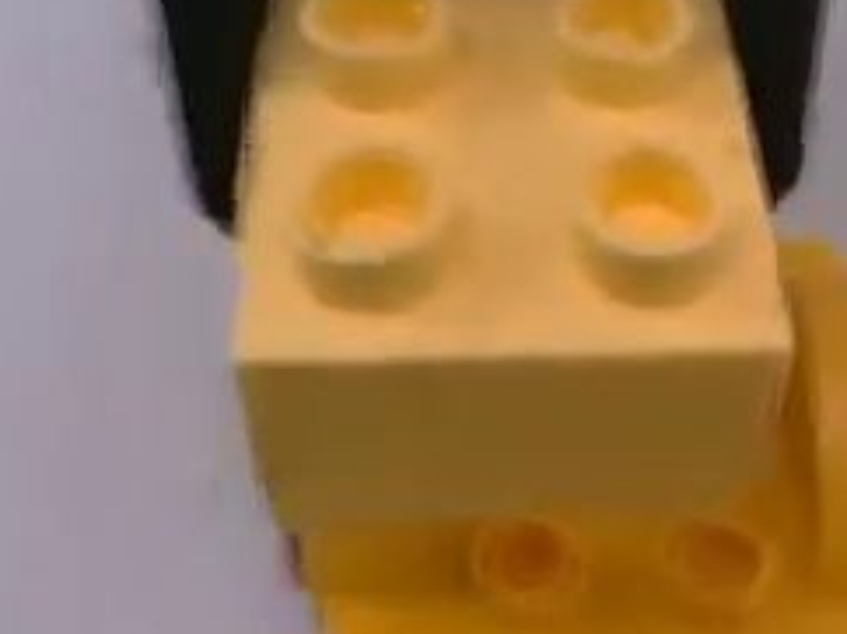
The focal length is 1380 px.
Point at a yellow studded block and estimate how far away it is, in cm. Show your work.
Position in the image: (509, 260)
Edges: (242, 247), (770, 242)
Span in the image = √((770 - 242)² + (247 - 242)²) = 528 px
Physical span ≈ 3.2 cm
Depth = focal length · physical span / span in the image = 1380 · 3.2 / 528 = 8.4 cm
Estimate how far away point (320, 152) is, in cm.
8.9
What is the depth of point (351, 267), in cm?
8.0
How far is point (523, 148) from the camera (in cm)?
9.0
